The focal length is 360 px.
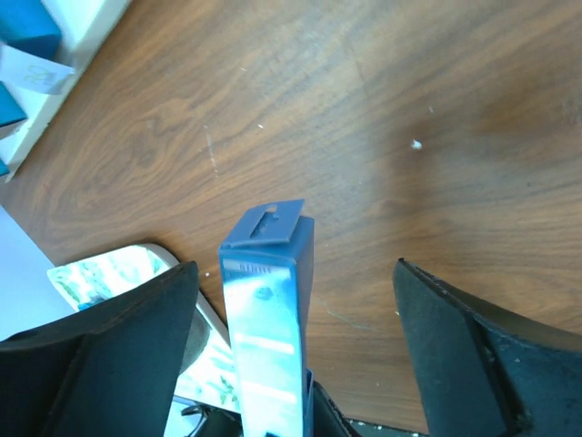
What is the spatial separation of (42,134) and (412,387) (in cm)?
48.0

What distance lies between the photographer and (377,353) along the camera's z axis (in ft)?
1.05

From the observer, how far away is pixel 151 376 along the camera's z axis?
0.10m

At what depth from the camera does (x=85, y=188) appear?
1.409 feet

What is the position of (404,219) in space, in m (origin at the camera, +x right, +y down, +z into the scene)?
(0.068, -0.003, 0.228)

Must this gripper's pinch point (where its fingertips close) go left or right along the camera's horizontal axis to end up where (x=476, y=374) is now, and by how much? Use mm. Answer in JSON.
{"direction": "right", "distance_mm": 41}

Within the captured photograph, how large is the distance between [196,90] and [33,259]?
0.62 m

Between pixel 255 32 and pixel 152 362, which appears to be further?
pixel 255 32

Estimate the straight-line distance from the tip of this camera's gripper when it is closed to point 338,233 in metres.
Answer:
0.12

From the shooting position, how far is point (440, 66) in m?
0.17

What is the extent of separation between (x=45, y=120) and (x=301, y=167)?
11.33 inches

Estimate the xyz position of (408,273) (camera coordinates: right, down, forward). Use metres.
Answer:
(0.040, 0.018, 0.128)

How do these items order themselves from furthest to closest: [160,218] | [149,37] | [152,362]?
1. [160,218]
2. [149,37]
3. [152,362]

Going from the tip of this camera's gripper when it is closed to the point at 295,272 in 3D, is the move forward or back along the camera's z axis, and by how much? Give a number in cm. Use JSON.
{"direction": "back", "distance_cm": 1.9}

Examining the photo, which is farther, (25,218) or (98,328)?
(25,218)

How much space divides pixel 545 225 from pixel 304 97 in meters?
0.15

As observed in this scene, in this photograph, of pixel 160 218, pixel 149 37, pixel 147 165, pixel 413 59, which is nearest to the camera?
pixel 413 59

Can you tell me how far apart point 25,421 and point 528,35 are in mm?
201

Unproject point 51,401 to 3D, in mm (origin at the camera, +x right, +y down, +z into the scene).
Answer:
(-44, 32, 63)

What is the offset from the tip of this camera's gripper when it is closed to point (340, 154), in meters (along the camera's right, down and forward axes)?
(0.028, -0.062, 0.075)

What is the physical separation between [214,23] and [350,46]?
0.297ft

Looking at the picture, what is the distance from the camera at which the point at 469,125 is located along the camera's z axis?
0.582 ft

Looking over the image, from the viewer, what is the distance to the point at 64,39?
0.818ft

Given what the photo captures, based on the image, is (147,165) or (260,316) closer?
(260,316)

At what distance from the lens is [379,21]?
0.17 metres

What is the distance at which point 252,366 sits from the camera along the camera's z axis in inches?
6.26

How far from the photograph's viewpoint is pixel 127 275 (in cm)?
49.9
